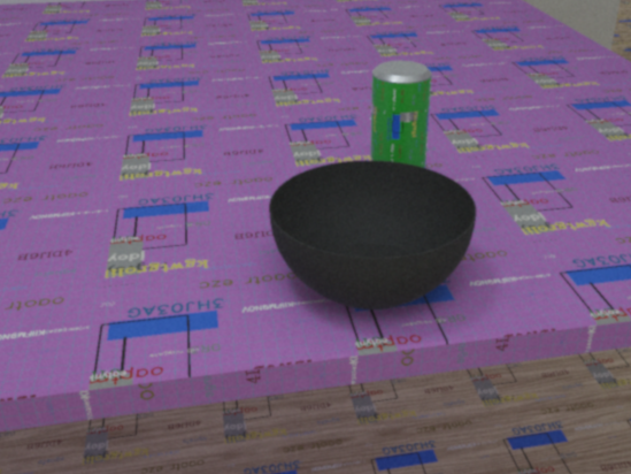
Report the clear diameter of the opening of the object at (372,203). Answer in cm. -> around 15.8 cm
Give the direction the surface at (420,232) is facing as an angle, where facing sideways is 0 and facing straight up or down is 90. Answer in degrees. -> around 40 degrees
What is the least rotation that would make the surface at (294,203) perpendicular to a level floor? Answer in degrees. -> around 13 degrees
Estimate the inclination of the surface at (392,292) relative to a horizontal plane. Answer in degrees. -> around 66 degrees
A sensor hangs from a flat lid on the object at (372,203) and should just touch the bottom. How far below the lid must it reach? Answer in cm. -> around 6.5 cm
